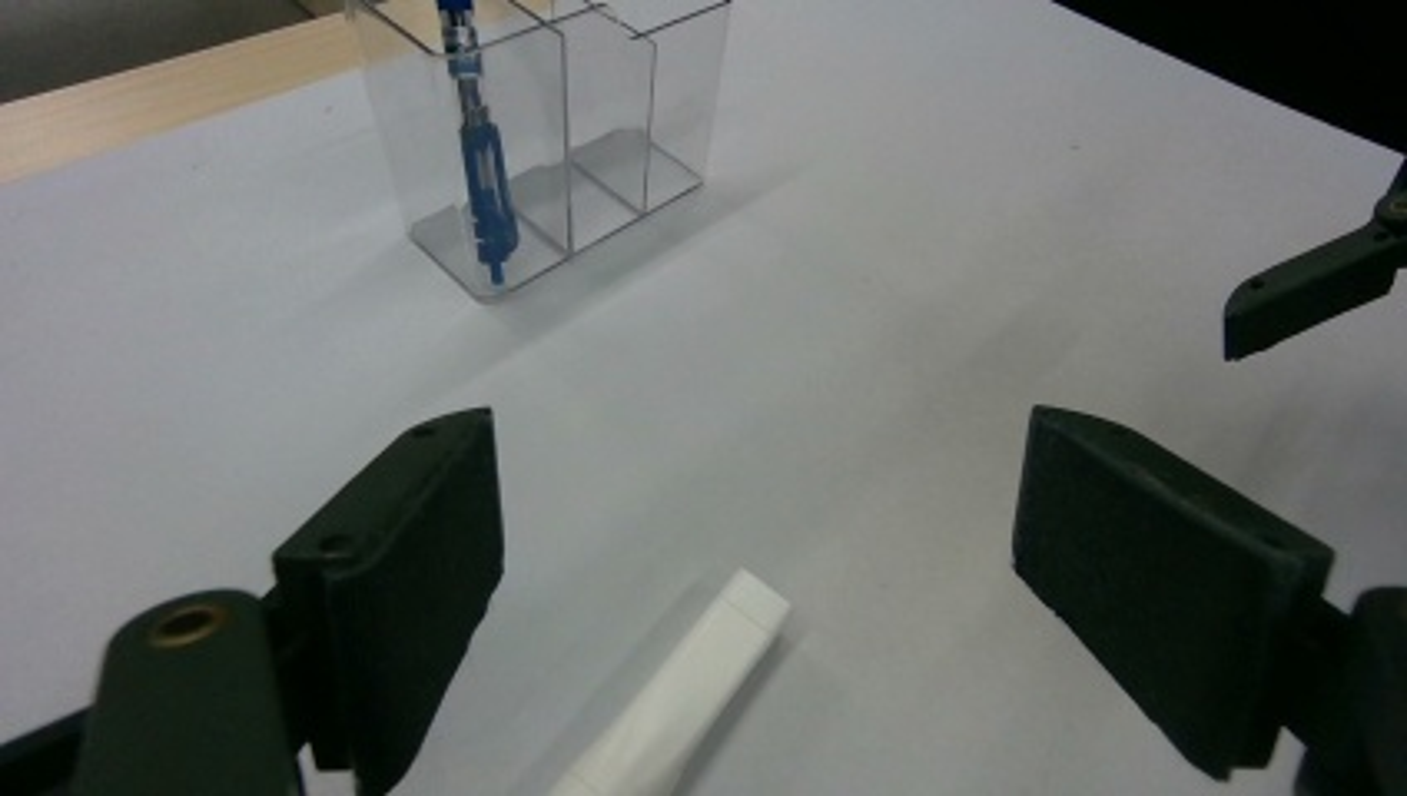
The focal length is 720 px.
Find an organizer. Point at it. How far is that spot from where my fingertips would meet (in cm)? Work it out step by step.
Where the fingertips would meet: at (764, 446), depth ≈ 11.4 cm
Organizer: at (589, 74), depth ≈ 24.1 cm
Ahead = object depth - fingertip depth = 24.1 - 11.4 = 12.7 cm
Right of the fingertips ≈ -4.8 cm
Down from the fingertips ≈ -11.6 cm
Straight-line distance = sqrt(ahead^2 + right^2 + down^2) = sqrt(12.7^2 + (-4.8)^2 + (-11.6)^2) = 17.9 cm
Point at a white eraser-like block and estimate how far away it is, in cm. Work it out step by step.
Location: (638, 754)
Edge pixels: (652, 683), (705, 728)
Span in the image = sqrt((705 - 652)^2 + (728 - 683)^2) = 70 px
Real span ≈ 1.7 cm
Distance from the camera = focal length * real span / span in the image = 720 * 1.7 / 70 = 17.5 cm
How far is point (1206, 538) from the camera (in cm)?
6.8
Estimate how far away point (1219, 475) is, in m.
0.272
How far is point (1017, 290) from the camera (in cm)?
32.2
